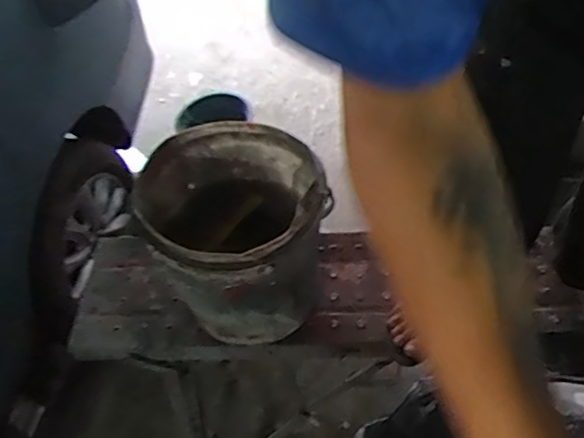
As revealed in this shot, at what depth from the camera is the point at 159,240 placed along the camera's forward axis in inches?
33.90

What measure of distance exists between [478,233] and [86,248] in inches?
69.21

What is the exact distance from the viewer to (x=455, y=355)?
0.901 feet

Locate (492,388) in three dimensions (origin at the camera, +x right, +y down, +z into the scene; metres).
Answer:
(0.091, 0.077, 0.268)

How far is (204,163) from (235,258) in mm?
246

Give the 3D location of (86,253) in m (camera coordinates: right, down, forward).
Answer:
(-0.632, 0.108, 1.894)

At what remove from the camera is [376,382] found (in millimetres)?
1186

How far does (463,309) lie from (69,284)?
1725 mm

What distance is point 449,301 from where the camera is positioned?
0.911ft

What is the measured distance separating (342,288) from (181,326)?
12.01 inches

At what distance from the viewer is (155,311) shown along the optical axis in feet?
3.746

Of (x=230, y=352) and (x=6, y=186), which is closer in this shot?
(x=230, y=352)

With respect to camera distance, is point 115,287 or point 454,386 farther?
point 115,287

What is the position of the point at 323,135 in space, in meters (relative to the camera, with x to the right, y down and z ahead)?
(0.141, -0.375, 2.680)

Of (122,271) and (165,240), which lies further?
(122,271)

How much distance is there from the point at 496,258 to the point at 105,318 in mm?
951

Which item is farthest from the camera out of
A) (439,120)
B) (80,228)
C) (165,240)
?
(80,228)

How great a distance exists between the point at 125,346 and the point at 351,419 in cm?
99.3

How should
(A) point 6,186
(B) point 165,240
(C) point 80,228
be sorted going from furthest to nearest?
(C) point 80,228 → (A) point 6,186 → (B) point 165,240

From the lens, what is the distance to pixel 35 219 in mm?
1654

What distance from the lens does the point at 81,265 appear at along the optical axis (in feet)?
6.133

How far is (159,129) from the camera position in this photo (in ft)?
9.004

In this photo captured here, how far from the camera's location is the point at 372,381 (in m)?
1.186
